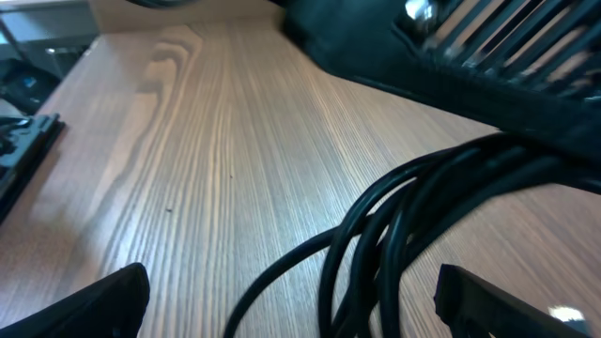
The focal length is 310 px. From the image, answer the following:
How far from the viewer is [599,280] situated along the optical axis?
22.8cm

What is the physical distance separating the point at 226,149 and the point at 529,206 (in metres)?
0.318

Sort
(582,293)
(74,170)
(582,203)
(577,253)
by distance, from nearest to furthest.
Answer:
(582,293) < (577,253) < (582,203) < (74,170)

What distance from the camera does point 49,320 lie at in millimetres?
59

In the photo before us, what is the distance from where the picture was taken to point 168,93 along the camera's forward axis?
47.8 cm

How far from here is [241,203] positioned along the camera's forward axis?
0.993 ft

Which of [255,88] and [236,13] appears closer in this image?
[255,88]

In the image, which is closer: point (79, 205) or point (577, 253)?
point (577, 253)

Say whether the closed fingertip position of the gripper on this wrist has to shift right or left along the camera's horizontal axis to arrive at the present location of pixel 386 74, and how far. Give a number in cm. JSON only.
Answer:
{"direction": "right", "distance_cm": 1.7}

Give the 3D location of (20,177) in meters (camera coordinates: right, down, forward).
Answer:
(-0.307, 0.011, 0.333)

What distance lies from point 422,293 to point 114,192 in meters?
0.313

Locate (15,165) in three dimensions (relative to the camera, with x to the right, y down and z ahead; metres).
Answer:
(-0.307, -0.003, 0.329)

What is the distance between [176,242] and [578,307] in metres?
0.317

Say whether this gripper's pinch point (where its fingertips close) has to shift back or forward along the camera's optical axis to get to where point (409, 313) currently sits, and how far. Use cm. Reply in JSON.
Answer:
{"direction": "forward", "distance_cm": 12.4}

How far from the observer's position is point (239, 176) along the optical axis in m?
0.331

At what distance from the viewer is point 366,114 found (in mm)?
406

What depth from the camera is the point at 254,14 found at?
2.411 ft

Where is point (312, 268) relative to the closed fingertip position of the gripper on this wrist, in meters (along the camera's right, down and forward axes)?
(0.012, 0.047, 0.153)

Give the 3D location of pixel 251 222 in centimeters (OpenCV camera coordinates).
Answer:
(-4.3, 5.0, 28.6)

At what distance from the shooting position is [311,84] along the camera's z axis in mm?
471

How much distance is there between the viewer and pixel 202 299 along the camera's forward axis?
0.234 m

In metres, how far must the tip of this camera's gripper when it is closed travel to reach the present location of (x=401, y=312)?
0.161

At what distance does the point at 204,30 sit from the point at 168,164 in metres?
0.455

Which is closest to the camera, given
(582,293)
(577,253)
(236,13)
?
(582,293)

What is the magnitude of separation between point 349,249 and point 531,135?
211 millimetres

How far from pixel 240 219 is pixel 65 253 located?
16.0 centimetres
